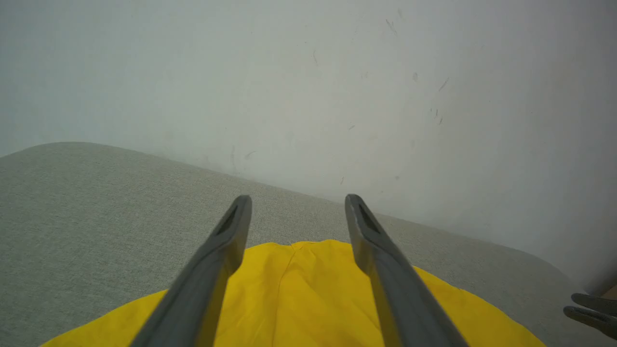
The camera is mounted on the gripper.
Q: Any idea how far the point at (438, 50) is from the point at (552, 232)? [cm] No need to be exact.
A: roughly 64 cm
Q: So how far away from us is the point at (193, 132) in this picture? [cm] No need to be exact.
A: roughly 52 cm
Q: How far away does the point at (569, 131) sit from the point where this was shot? [cm] No need to be exact.
A: roughly 52 cm
